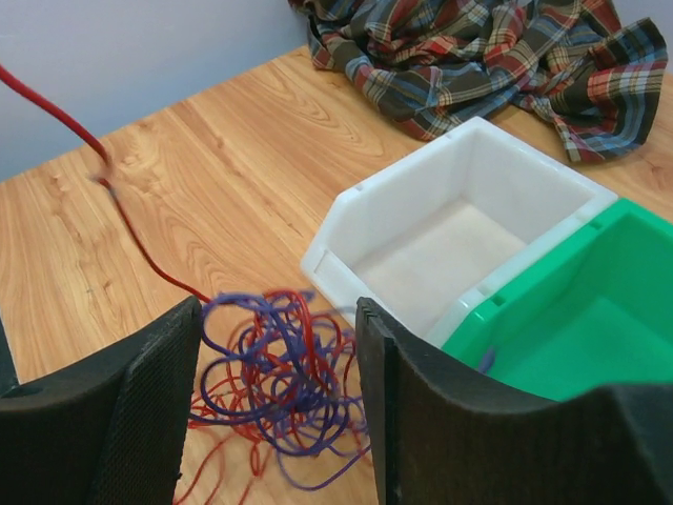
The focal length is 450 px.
**Range to the green plastic bin seen at (621, 310)? A rough figure will do.**
~32 centimetres

**How far into the scene is the white bin seen at (440, 228), counting from the camera? A rough figure will do.**
~39 centimetres

**How big is the white bin seen at (440, 228) along its longest side? A rough figure will do.**
~18 centimetres

**How much distance lies between the white bin seen at (440, 228) and the green plastic bin seen at (621, 310), point to point? A rough figure will do.**
~14 centimetres

